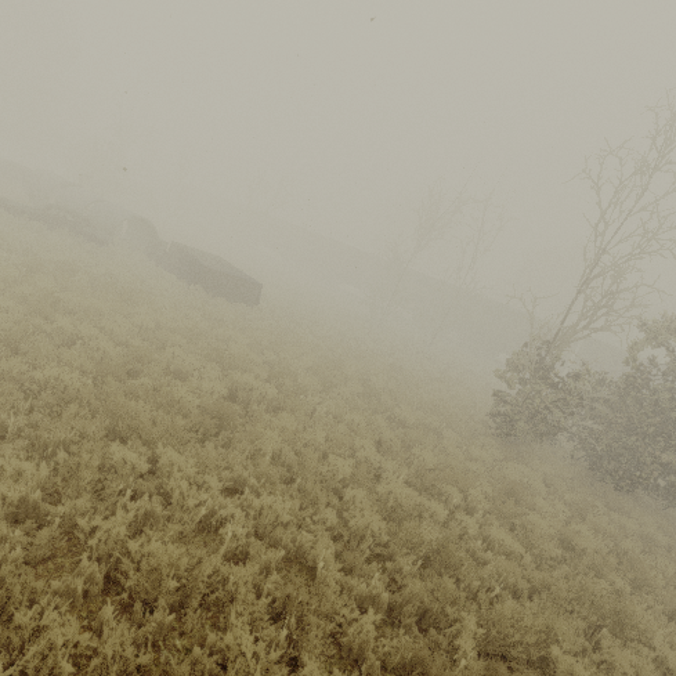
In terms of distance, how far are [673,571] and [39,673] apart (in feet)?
36.7

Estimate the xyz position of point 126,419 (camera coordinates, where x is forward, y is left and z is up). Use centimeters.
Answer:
(668, 329, -128)

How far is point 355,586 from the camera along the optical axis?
5391 mm

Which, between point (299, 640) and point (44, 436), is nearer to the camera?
point (299, 640)

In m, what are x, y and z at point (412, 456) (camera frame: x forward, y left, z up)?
(10.24, -1.71, -2.78)

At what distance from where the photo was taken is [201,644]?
4116 mm

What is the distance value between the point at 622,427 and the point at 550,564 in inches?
298

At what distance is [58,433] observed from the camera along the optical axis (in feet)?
18.5

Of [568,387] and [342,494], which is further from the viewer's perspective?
[568,387]

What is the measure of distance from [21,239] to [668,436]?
865 inches

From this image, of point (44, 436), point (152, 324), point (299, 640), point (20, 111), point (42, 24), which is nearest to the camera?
point (299, 640)

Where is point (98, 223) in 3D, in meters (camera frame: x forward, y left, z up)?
(22.94, 12.57, 5.96)

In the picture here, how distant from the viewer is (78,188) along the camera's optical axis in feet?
86.0

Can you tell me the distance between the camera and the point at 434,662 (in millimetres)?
4846

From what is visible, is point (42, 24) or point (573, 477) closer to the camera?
point (573, 477)

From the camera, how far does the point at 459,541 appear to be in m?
7.98

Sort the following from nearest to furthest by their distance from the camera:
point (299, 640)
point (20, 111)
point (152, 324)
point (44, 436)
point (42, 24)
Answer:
point (299, 640), point (44, 436), point (152, 324), point (42, 24), point (20, 111)

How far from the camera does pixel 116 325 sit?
10.0 meters

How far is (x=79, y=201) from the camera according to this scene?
24722 mm

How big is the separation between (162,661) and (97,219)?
79.1 feet

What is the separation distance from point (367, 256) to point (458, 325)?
40.9 feet
